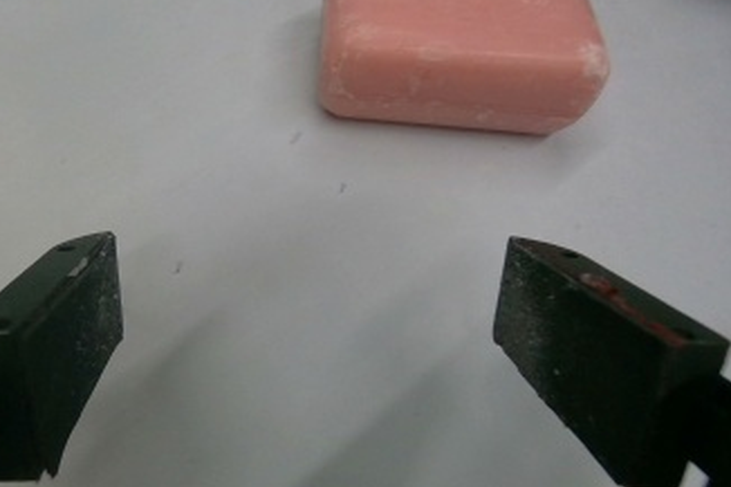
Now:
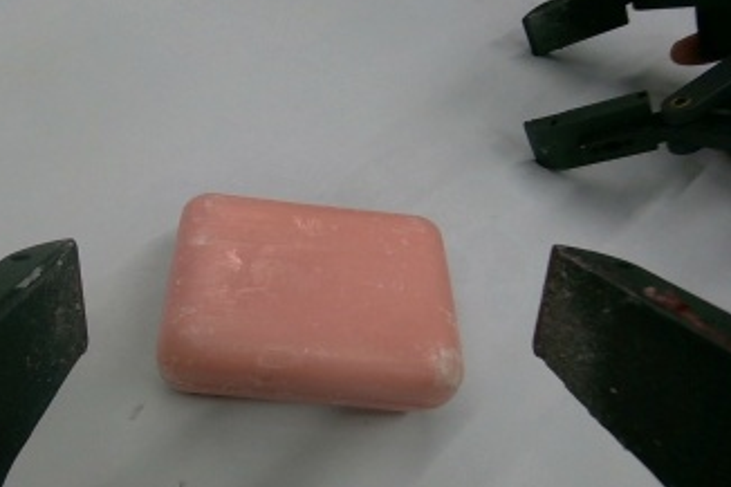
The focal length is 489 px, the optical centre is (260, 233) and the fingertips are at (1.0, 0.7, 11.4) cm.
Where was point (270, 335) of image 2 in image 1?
[429, 33]
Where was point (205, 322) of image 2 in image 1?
[368, 24]
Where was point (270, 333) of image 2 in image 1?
[429, 31]
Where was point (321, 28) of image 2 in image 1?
out of view
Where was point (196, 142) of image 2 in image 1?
out of view
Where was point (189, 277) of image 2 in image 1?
out of view
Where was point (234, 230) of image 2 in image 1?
out of view
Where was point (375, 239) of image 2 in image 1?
out of view
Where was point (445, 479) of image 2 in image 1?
[582, 187]
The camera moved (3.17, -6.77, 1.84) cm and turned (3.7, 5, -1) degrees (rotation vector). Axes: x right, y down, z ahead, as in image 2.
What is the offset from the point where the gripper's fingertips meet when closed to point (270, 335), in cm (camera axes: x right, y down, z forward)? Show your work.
Match in image 1: (429, 33)
Lens distortion: small
With the camera's turn undone = (429, 33) rotated by (-3.7, -5, 1) degrees = (382, 76)
Shift in y = 76 - 335 = -259 px
Pixels from centre = 76 - 233 = -157 px
Depth = (focal length * move down - pixels from centre * move ahead) / shift = (489 * (-6.77) - (-157) * 1.84) / (-259) = (-3310.53 - (-288.88)) / (-259) = -3021.65 / (-259) = 11.7 cm
Right of the camera = (x - centre x) * depth / focal length = (270 - 260) * 11.7 / 489 = 0.2 cm
Down from the camera = (y - centre y) * depth / focal length = (335 - 233) * 11.7 / 489 = 2.4 cm
Offset = (right, down, depth) - fingertips = (0.2, 2.4, 11.7) - (1.0, 0.7, 11.4) = (-0.8, 1.7, 0.3) cm
Between the fingers? maybe
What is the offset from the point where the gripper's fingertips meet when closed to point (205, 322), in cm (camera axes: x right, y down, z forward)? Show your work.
Match in image 1: (368, 24)
Lens distortion: small
With the camera's turn undone = (368, 24) rotated by (-3.7, -5, 1) degrees = (325, 65)
Shift in y = 65 - 322 = -257 px
Pixels from centre = 65 - 233 = -168 px
Depth = (focal length * move down - pixels from centre * move ahead) / shift = (489 * (-6.77) - (-168) * 1.84) / (-257) = (-3310.53 - (-309.12)) / (-257) = -3001.41 / (-257) = 11.7 cm
Right of the camera = (x - centre x) * depth / focal length = (205 - 260) * 11.7 / 489 = -1.3 cm
Down from the camera = (y - centre y) * depth / focal length = (322 - 233) * 11.7 / 489 = 2.1 cm
Offset = (right, down, depth) - fingertips = (-1.3, 2.1, 11.7) - (1.0, 0.7, 11.4) = (-2.3, 1.4, 0.3) cm
Between the fingers? maybe
